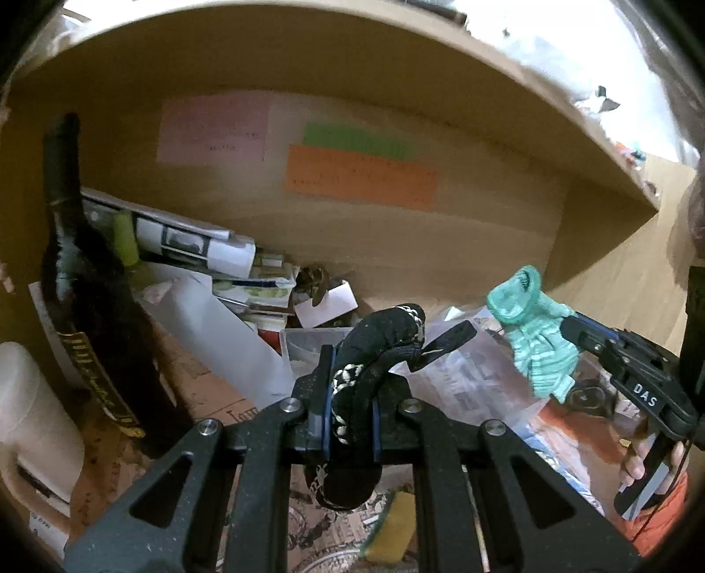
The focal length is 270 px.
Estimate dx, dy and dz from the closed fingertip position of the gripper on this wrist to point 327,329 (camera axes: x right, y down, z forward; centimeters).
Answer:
(-2.6, 1.5, 16.5)

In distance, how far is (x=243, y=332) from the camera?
0.24 metres

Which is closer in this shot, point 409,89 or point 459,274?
point 409,89

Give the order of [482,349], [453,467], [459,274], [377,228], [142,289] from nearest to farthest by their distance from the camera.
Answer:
[453,467] → [142,289] → [482,349] → [377,228] → [459,274]

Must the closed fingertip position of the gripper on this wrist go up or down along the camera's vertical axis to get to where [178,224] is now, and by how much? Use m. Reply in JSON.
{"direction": "up", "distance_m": 0.084}

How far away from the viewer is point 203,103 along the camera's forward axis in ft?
0.78

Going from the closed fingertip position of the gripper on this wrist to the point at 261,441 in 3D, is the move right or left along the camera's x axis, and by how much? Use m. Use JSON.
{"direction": "left", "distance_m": 0.025}

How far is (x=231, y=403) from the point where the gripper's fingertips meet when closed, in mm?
140

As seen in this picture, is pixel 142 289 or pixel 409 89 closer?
pixel 142 289

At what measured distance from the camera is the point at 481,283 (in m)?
0.45

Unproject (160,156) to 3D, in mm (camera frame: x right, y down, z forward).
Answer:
(-244, -164, 252)

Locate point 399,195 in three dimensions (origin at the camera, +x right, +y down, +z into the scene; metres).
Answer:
(0.065, -0.121, 0.350)

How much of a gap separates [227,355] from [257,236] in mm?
170

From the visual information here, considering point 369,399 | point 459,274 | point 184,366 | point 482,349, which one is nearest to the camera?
point 369,399

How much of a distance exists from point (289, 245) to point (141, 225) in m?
0.20

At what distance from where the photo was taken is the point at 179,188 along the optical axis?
28.0 cm

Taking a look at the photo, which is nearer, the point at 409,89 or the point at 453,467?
the point at 453,467

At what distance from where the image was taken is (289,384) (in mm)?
279

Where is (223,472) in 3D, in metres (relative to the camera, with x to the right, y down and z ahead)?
(-0.037, 0.054, 0.057)

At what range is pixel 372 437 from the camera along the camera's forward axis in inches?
3.14

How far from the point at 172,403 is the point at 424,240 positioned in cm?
37.8

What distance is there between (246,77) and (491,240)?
1.400 ft

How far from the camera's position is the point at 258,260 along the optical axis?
11.69 inches

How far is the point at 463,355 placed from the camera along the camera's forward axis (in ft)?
1.16

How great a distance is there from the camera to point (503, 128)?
23.3 centimetres

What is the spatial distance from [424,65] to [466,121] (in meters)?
0.17

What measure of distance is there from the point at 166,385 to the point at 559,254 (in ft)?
2.15
